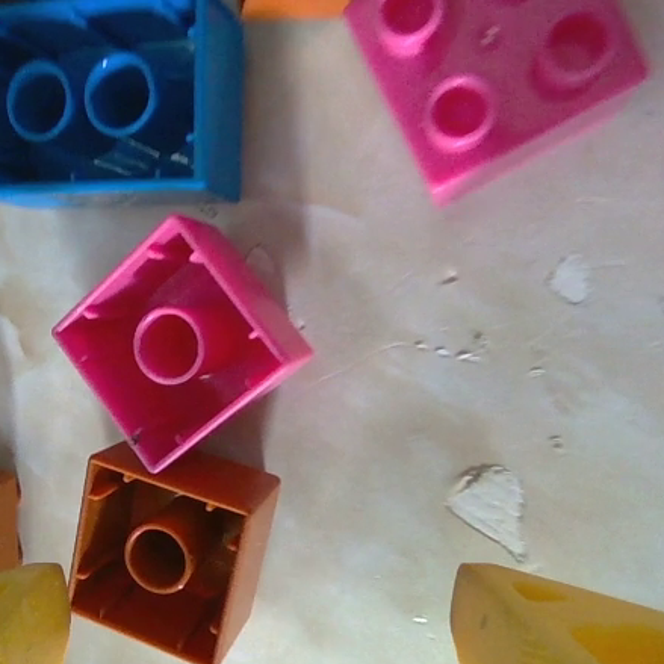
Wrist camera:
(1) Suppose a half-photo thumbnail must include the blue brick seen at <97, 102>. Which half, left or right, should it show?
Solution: Left
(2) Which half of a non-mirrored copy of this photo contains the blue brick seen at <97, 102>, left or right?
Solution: Left
